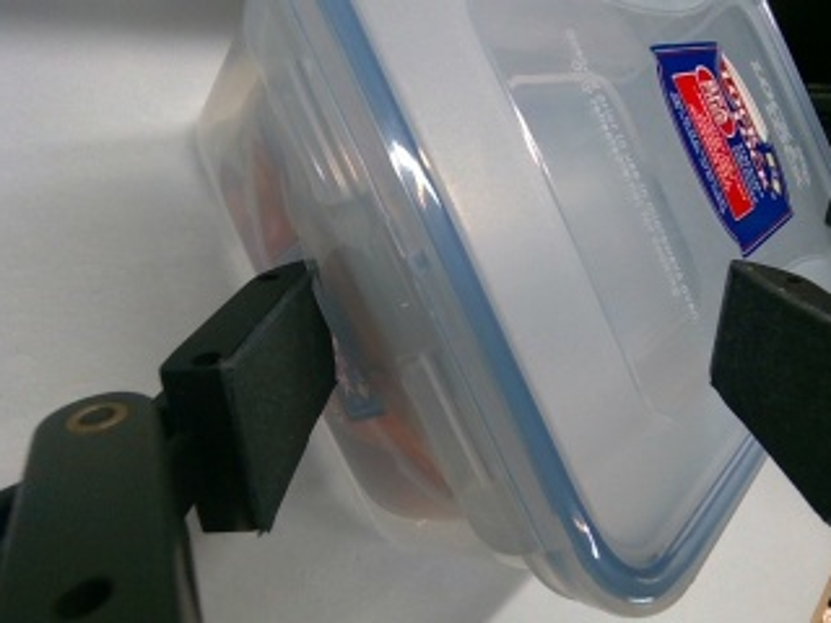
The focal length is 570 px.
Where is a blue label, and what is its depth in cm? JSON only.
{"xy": [720, 123], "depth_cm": 13.7}
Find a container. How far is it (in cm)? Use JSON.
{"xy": [520, 162], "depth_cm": 8.7}
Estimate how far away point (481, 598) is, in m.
0.14
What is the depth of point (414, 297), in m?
0.08
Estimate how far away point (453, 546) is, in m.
0.14
